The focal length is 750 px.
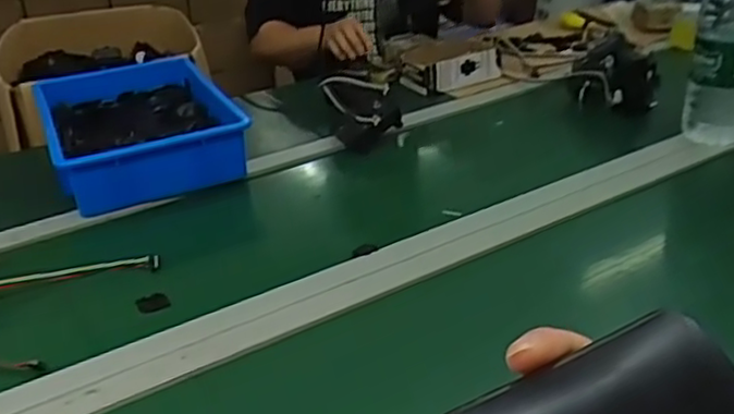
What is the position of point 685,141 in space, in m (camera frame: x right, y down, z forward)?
(0.533, -0.110, 1.250)

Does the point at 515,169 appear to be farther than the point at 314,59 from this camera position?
No

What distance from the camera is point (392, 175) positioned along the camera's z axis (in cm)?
167.7

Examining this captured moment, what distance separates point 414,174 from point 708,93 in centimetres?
63.5

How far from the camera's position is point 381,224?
1.75 metres

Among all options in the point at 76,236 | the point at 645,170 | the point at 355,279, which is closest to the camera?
the point at 355,279

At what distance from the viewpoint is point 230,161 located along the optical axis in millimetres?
1135

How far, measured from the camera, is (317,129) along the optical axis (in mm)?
1362

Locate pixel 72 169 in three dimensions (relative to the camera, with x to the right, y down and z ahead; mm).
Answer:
(-405, -52, 1026)

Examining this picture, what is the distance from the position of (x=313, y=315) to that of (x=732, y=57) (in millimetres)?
803

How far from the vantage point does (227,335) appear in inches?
31.75

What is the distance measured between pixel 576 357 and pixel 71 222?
0.96 metres

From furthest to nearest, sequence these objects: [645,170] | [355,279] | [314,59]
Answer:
1. [314,59]
2. [645,170]
3. [355,279]

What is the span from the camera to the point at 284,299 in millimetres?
855

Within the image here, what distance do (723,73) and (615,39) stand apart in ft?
0.82

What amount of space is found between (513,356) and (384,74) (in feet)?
4.42

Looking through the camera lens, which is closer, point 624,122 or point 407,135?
point 624,122

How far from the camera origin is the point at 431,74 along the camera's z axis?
1.43 metres

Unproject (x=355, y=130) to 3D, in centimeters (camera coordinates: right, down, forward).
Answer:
(-1.9, -12.8, 124.3)

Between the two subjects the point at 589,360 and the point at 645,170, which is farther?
the point at 645,170

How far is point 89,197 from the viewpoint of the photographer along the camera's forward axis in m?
1.05

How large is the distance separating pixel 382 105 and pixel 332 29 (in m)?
0.38

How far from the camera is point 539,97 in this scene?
59.21 inches
